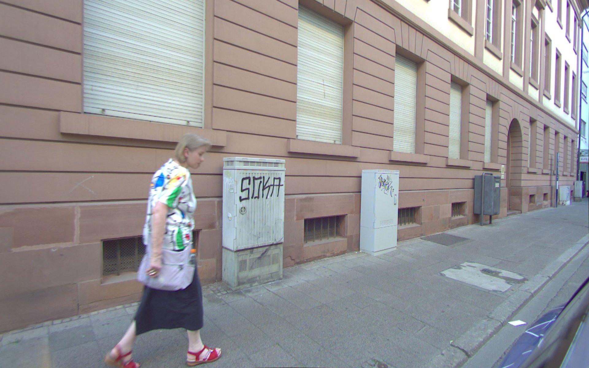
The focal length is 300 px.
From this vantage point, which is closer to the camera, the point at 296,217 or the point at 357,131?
the point at 296,217

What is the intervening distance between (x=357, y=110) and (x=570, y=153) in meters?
21.5

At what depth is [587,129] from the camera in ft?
80.3

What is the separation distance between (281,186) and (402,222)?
12.0 feet

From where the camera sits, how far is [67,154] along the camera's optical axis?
283 cm

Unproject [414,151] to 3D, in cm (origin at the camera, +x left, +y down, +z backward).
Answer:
(-298, -68, -735)

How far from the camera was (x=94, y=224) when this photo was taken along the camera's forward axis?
2.93 m

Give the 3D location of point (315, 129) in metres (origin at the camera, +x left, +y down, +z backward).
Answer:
(-0.43, -0.84, -5.21)

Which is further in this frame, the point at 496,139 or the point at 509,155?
the point at 509,155

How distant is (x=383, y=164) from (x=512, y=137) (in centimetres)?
1018

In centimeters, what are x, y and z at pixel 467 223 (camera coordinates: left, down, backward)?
(-510, 118, -876)

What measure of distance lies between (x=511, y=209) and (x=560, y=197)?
809 cm

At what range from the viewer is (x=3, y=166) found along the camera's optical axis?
2.56 m

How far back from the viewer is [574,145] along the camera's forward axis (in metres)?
19.9

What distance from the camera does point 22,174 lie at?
264cm

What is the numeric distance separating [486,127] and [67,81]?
1078cm

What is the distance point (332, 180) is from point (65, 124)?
3.68 metres

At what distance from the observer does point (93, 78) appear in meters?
3.16

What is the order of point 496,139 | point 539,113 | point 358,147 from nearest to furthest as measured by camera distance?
point 358,147, point 496,139, point 539,113

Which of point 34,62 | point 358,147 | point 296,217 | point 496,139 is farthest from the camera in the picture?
point 496,139

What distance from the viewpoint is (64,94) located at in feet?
9.19

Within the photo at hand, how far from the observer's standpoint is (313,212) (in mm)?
4815
